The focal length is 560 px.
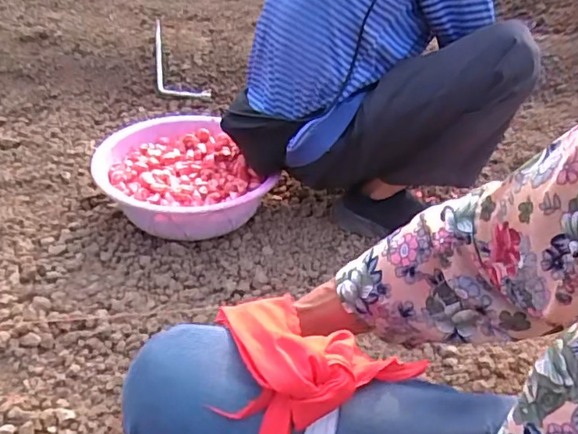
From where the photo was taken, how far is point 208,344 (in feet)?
1.16

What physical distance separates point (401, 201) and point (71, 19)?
170.0 cm

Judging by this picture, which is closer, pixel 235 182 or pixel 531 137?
pixel 235 182

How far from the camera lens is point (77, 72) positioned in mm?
1689

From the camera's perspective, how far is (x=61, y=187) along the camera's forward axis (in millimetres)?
1289

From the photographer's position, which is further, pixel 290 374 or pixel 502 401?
pixel 502 401

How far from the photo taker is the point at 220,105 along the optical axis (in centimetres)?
161.5

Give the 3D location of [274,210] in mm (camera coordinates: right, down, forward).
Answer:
(-32, -15, 1242)

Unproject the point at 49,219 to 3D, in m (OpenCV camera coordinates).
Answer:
(-0.502, 0.006, 1.197)

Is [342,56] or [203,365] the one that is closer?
[203,365]

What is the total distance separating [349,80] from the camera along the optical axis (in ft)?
3.24

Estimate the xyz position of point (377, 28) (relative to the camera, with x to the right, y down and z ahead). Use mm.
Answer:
(152, -324, 948)

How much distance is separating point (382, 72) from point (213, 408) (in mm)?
801

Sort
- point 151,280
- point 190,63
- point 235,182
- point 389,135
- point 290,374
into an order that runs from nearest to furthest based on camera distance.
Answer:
point 290,374 → point 389,135 → point 151,280 → point 235,182 → point 190,63

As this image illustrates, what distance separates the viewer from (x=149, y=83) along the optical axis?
1.68 meters

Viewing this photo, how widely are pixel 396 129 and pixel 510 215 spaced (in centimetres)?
57.6

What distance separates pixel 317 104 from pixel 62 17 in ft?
5.40

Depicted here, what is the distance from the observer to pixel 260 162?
1.10m

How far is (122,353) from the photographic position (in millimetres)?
917

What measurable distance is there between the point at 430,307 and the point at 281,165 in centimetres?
69.3

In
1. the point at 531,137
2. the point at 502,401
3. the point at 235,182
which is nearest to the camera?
the point at 502,401

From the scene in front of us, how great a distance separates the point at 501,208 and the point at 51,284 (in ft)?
2.96

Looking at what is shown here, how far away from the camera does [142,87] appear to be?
1662 millimetres
